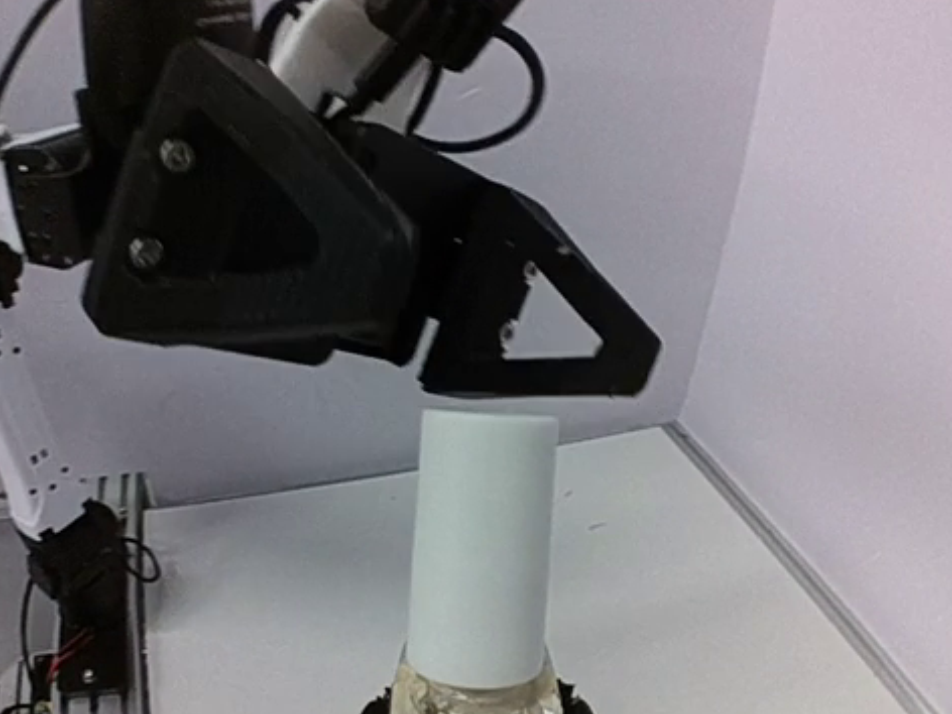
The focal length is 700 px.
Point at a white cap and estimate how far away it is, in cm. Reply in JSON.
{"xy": [483, 529], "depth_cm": 7.0}
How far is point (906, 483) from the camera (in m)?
0.634
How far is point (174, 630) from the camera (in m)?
0.609
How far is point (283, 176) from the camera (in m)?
0.115
